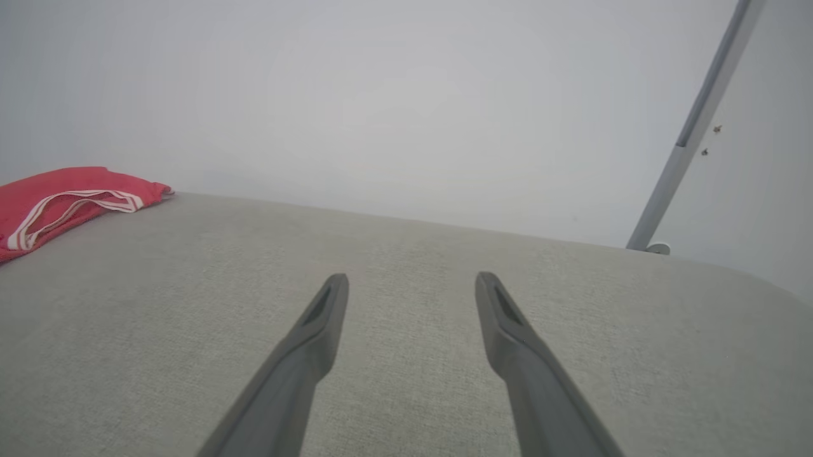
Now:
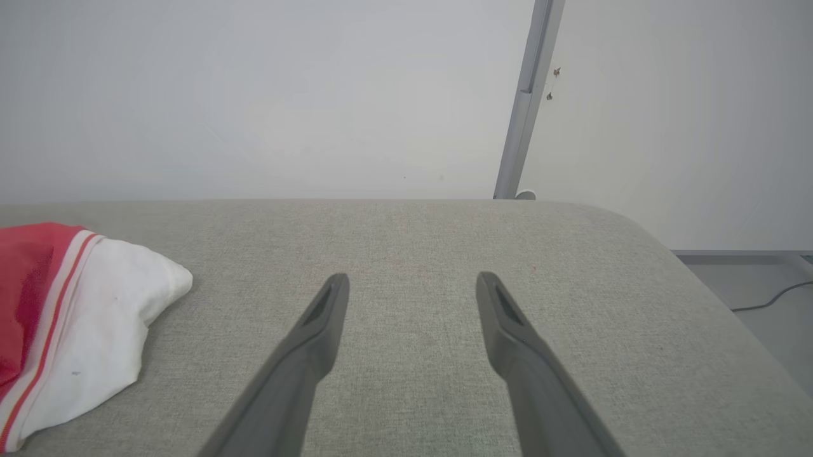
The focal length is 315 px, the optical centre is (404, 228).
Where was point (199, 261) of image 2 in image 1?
[386, 269]
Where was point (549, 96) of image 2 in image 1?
[704, 152]
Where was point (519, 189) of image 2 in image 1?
[652, 241]
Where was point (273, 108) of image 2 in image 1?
[428, 141]
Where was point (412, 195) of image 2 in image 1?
[538, 232]
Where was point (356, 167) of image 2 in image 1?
[488, 200]
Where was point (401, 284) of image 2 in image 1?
[565, 324]
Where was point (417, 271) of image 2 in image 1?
[578, 314]
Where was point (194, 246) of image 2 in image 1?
[378, 255]
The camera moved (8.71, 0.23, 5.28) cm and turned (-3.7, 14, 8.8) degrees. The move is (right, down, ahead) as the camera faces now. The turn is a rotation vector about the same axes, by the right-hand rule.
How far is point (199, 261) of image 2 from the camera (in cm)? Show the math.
In image 1: (386, 269)
Lens distortion: small
With the camera's turn undone = (386, 269) rotated by (3.7, -14, -8.8) degrees = (312, 258)
Parallax in x = 312 − 199 = 113 px
Pixels from centre = 312 − 404 = -92 px
Depth = (focal length × move right − pixels from centre × move ahead) / parallax = (315 × 8.71 − (-92) × 5.28) / 113 = (2743.65 − (-485.76)) / 113 = 3229.41 / 113 = 28.6 cm
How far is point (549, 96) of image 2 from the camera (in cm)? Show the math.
In image 1: (704, 152)
Lens distortion: too large to triangulate
Depth by eye ≈ 55.7 cm
